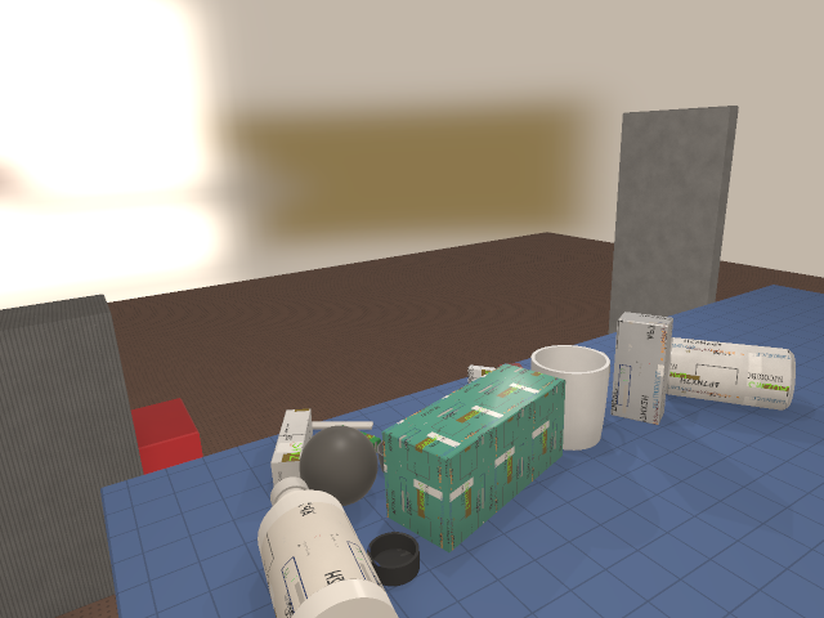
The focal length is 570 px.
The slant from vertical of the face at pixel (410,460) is 0°.
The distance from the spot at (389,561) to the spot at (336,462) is 8.5 cm.
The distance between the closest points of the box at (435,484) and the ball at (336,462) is 1.6 cm.
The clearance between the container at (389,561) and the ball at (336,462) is 4.7 cm.
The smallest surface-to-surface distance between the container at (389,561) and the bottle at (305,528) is 1.0 cm.
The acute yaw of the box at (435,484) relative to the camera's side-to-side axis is 48°.
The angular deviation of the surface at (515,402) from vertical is 89°.
